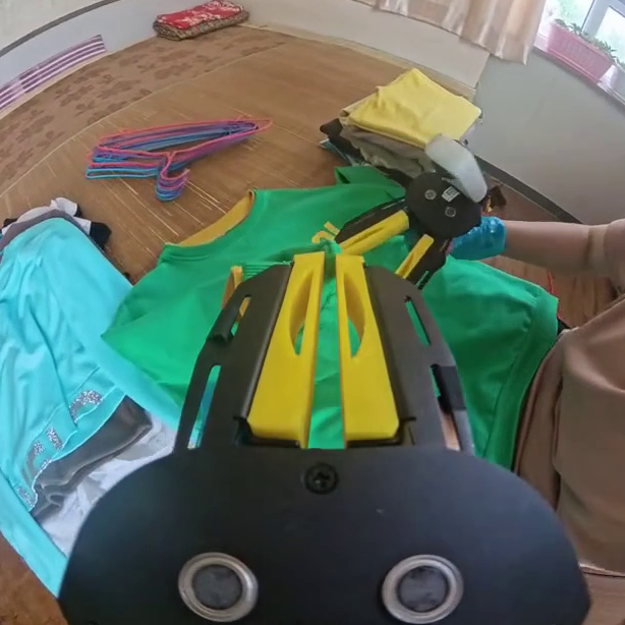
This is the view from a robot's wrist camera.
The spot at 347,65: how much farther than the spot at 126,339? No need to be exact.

67 centimetres

